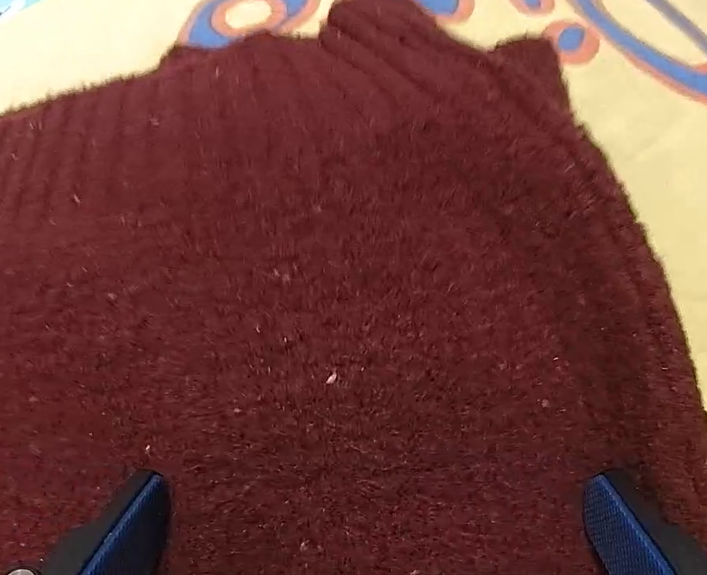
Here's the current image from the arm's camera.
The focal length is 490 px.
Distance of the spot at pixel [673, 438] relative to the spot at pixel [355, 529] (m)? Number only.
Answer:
0.082
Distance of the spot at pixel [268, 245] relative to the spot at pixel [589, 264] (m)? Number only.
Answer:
0.087
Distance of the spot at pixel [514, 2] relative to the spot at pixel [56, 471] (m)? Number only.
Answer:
0.313
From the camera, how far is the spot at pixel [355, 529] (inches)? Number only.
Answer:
3.9
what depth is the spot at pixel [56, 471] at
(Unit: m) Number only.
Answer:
0.106
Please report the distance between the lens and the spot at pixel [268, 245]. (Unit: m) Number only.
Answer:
0.132
